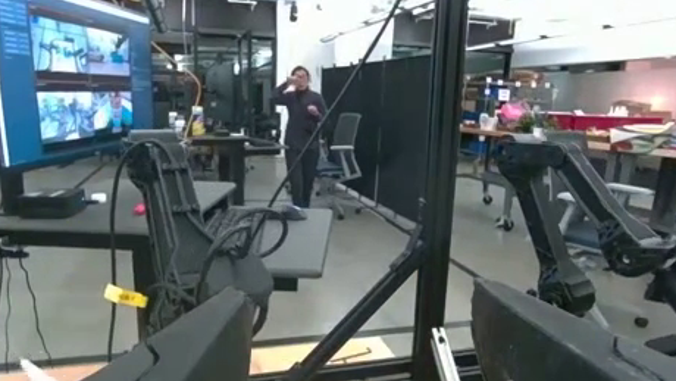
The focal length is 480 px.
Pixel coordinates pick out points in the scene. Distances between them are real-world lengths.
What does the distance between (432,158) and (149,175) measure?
0.37 metres

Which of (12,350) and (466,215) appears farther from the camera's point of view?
(466,215)

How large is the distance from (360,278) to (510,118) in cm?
246.0

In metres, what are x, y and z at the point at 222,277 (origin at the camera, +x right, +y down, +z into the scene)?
(-0.105, 0.079, 0.424)

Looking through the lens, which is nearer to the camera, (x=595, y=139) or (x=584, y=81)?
(x=595, y=139)

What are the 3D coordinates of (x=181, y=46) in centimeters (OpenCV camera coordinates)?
(-177.2, -162.3, 535.2)

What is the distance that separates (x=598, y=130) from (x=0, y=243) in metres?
3.73

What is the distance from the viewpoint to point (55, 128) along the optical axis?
43.37 inches

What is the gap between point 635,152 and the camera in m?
3.26

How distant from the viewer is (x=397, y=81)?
468.0 centimetres

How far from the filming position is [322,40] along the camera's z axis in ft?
18.58

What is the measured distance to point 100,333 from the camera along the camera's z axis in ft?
7.83

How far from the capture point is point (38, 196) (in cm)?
104.1

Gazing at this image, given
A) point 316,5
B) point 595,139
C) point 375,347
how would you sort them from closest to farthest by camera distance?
point 375,347 < point 595,139 < point 316,5

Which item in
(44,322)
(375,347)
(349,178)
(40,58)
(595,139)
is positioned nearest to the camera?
(375,347)

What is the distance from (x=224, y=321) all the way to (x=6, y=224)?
1.19 metres

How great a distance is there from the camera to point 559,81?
5764 mm

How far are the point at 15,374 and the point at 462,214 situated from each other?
479.0 cm

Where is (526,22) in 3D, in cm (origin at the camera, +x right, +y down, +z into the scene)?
(211.4, -187.7, 552.4)

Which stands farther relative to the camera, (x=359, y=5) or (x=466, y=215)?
(x=359, y=5)

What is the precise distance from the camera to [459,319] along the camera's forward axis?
2.73 m

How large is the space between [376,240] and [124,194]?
3.08 metres

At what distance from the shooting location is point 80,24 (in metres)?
1.18
